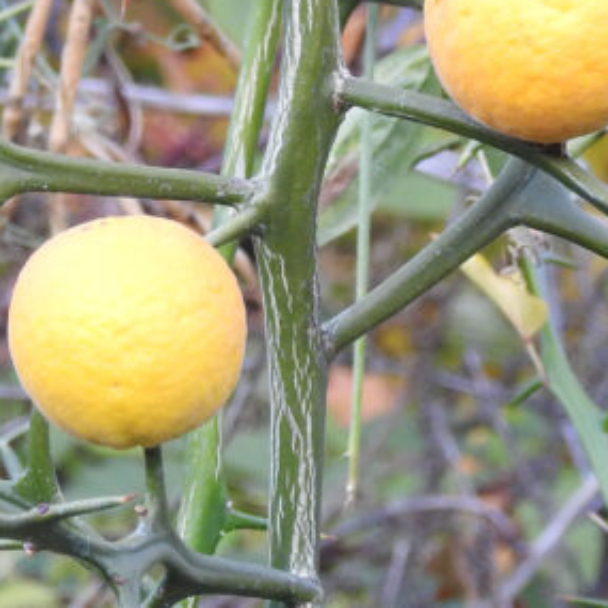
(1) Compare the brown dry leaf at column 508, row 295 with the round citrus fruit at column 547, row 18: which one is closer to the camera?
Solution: round citrus fruit
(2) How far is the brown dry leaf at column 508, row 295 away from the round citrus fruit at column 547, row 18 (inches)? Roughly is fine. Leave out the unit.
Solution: 5
